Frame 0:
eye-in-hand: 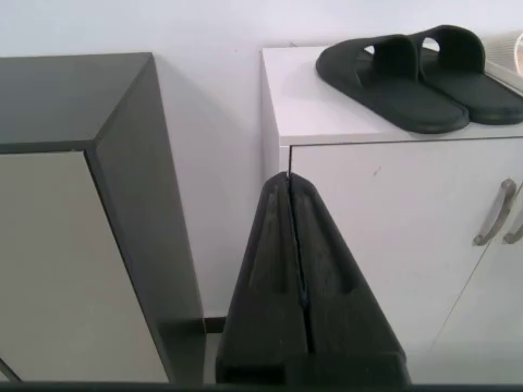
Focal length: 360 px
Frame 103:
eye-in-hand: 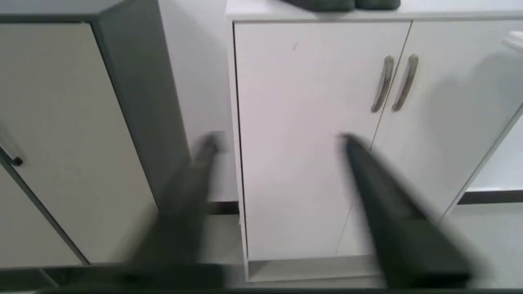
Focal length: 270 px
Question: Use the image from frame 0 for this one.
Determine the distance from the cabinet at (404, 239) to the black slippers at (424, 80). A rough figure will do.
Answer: ~0.13 metres.

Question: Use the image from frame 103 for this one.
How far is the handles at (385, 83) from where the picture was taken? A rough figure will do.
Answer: ~0.31 metres.

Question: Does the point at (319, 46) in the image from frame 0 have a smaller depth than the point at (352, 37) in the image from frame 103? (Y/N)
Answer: N.

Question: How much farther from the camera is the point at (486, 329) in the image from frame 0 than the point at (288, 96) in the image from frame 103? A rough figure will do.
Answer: 0.08 metres.

